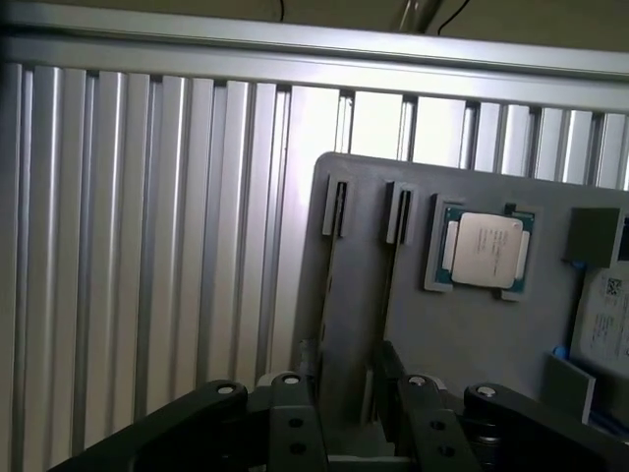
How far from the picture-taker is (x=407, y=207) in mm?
217

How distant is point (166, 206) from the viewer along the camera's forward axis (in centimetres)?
24.1

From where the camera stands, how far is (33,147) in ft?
0.779

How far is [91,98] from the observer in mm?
239

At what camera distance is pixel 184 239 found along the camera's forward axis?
242 mm

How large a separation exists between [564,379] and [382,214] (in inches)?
5.66

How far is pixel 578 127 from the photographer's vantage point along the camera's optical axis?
0.243 metres

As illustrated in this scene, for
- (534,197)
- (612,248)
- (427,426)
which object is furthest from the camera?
(534,197)

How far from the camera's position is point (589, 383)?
0.677ft

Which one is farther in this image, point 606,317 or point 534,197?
point 534,197

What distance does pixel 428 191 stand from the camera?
0.777 ft

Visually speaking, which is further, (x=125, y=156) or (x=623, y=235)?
(x=125, y=156)

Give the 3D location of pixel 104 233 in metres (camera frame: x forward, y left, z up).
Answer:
(0.241, 0.131, 0.004)

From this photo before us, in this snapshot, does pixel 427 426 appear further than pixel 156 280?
No

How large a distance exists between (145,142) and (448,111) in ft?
0.622

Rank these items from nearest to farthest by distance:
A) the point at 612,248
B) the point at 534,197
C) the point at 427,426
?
the point at 427,426 < the point at 612,248 < the point at 534,197

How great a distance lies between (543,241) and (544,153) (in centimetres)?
5.6

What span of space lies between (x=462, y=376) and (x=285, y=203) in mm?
156

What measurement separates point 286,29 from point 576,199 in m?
0.208

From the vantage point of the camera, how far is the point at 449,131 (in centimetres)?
24.1

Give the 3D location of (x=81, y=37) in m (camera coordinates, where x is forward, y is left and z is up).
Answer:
(0.236, 0.144, 0.125)

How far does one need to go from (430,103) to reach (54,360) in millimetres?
288

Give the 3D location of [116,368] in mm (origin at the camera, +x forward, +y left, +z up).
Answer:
(245, 126, -81)
